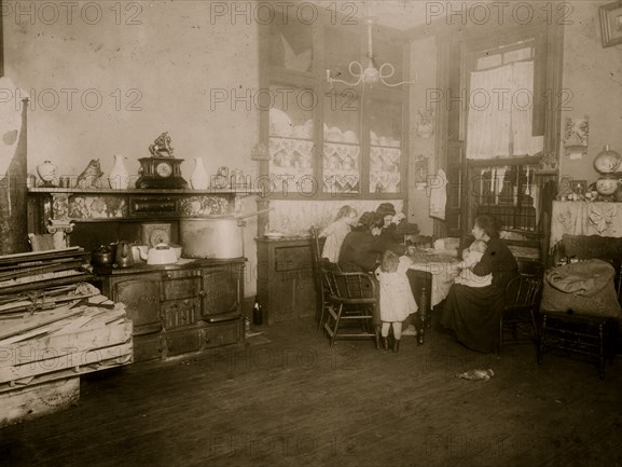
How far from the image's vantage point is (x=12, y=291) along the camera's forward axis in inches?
124

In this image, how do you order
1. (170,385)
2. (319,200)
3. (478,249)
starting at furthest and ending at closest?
(319,200), (478,249), (170,385)

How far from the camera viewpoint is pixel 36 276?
338 centimetres

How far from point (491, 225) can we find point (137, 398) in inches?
137

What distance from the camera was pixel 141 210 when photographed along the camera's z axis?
15.3 ft

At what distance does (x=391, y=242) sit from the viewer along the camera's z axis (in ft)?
15.7

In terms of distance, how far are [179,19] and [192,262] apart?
2.66m

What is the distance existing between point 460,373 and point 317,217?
9.89 feet

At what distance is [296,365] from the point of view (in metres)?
4.24

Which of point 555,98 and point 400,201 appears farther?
point 400,201

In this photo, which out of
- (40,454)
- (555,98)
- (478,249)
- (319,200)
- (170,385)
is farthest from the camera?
(319,200)

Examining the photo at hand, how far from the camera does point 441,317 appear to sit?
4752 mm

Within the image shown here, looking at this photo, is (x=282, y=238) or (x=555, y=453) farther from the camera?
(x=282, y=238)

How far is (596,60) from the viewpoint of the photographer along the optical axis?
5167 millimetres

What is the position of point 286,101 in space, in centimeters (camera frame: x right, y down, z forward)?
(-32, -169, 613)

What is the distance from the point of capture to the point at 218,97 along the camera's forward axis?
5.44 meters

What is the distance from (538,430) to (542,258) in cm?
280

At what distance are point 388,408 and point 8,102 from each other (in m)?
3.79

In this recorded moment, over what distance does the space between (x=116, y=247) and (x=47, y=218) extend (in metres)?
0.69

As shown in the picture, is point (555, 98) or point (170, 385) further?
point (555, 98)

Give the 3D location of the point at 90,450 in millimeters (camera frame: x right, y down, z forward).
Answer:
(-1303, 1278, 2818)

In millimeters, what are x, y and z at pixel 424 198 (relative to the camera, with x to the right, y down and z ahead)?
(1689, -515, 7077)

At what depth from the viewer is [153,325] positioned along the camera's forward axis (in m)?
4.17
